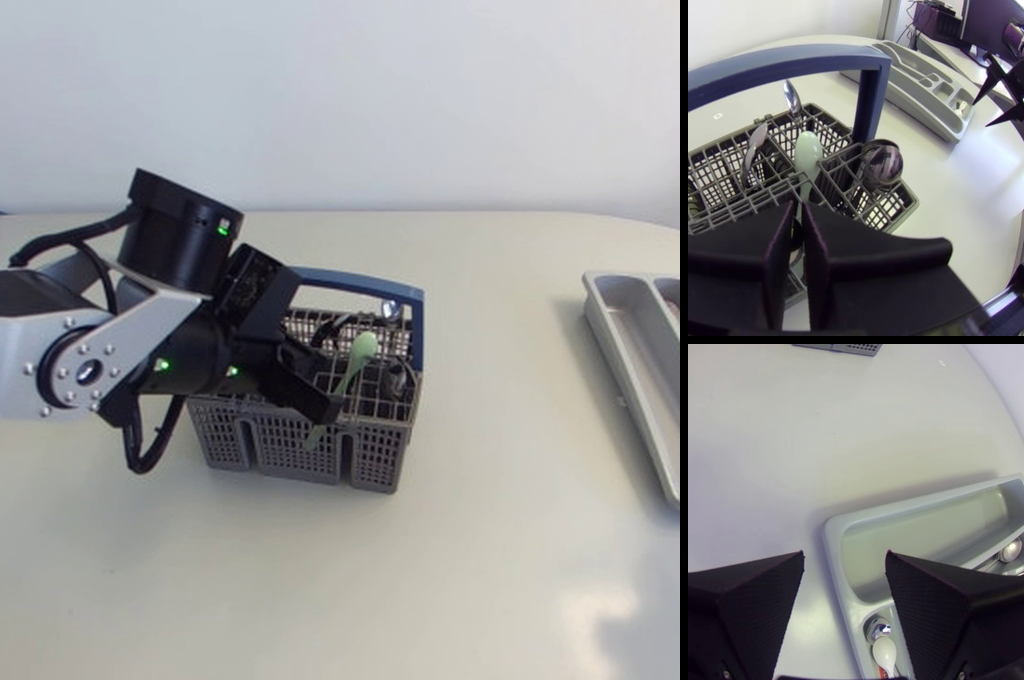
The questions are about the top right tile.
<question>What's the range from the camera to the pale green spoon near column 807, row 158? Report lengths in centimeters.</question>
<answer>14.0</answer>
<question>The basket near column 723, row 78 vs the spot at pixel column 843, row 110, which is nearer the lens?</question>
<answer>basket near column 723, row 78</answer>
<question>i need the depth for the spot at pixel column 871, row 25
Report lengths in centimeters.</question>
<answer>105.5</answer>
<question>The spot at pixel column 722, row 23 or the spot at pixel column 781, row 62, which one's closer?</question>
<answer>spot at pixel column 781, row 62</answer>
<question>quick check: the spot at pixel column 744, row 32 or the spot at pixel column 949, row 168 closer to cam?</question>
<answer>spot at pixel column 949, row 168</answer>
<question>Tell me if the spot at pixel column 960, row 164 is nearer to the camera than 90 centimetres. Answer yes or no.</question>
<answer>yes</answer>
